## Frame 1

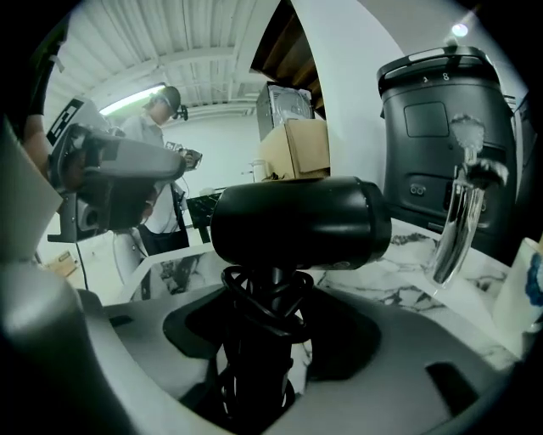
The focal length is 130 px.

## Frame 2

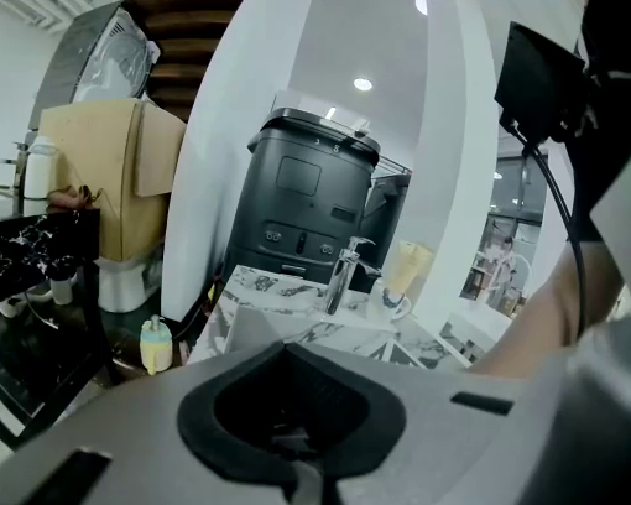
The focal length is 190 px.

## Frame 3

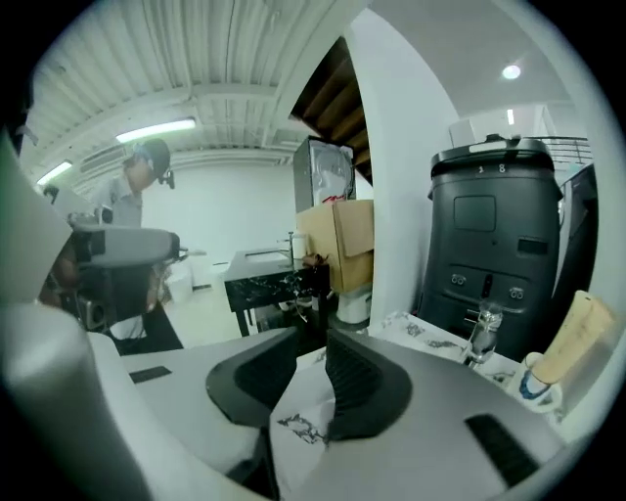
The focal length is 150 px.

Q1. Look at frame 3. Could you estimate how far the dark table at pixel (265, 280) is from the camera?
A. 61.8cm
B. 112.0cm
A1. A

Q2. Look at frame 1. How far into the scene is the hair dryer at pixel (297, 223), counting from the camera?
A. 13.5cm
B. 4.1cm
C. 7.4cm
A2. C

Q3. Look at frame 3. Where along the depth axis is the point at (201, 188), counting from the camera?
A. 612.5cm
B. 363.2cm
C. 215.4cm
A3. C

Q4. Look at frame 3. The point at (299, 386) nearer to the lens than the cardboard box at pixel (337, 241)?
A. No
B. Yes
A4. B

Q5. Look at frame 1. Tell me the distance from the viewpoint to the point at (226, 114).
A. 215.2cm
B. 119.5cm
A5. A

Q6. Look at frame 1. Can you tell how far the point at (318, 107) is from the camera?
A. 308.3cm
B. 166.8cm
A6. B

